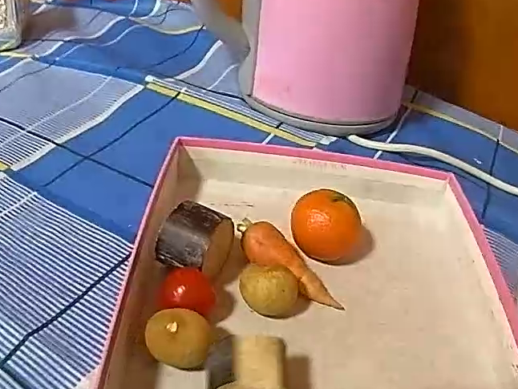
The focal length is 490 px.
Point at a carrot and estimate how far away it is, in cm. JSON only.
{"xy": [265, 246], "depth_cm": 24.8}
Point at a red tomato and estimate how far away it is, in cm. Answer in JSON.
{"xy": [184, 286], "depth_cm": 22.3}
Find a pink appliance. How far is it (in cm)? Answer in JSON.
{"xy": [322, 40], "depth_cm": 33.3}
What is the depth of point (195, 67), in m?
0.46
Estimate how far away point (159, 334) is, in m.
0.20
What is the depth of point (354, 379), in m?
0.22
